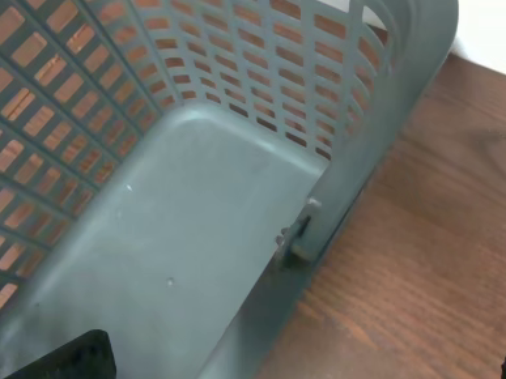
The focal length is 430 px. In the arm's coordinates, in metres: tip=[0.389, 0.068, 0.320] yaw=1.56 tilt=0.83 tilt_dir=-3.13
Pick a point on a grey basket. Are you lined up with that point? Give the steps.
Grey basket: pixel (190, 99)
Spot straight below the gripper: (322, 370)
Error right in the picture ≈ -0.143 m
Error up in the picture ≈ 0.272 m
Picture right, in the arm's axes = (cos(yaw), sin(yaw)) = (cos(1.56), sin(1.56)) = (0.011, 1.000)
Picture up, in the arm's axes = (-sin(yaw), cos(yaw)) = (-1.000, 0.011)
Move = error right * picture right + error up * picture up = -0.143 * (0.011, 1.000) + 0.272 * (-1.000, 0.011) = (-0.274, -0.140) m
Target = tip + move = (0.389, 0.068) + (-0.274, -0.140) = (0.115, -0.072) m
Distance to move = sqrt((-0.274)^2 + (-0.140)^2) = 0.308 m
Lined up (within 0.02 m)? 0.308 >= 0.02, so no
